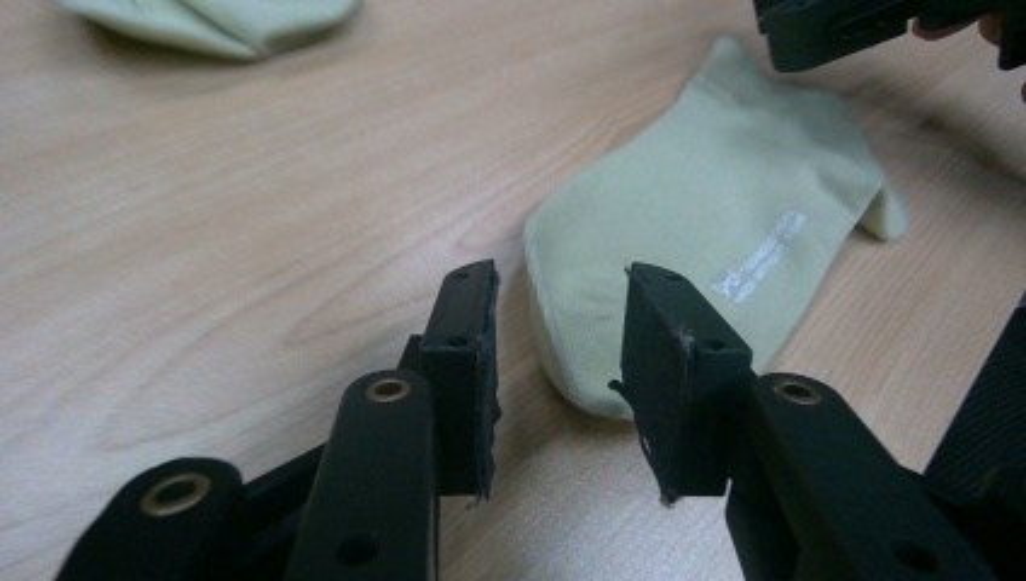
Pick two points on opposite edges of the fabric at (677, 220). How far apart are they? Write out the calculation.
Physical size ~ 7.8 cm
Edges: (615, 153), (786, 338)
Size in pixels = sqrt((786 - 615)**2 + (338 - 153)**2) = 252 px
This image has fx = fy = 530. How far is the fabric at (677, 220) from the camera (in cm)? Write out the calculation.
Distance from the camera = focal length * physical size / size in pixels = 530 * 7.8 / 252 = 16.4 cm
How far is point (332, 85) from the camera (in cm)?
16.4
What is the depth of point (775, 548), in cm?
6.2
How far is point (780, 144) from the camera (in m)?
0.201
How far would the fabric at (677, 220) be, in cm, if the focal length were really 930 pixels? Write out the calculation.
Distance from the camera = focal length * physical size / size in pixels = 930 * 7.8 / 252 = 28.8 cm
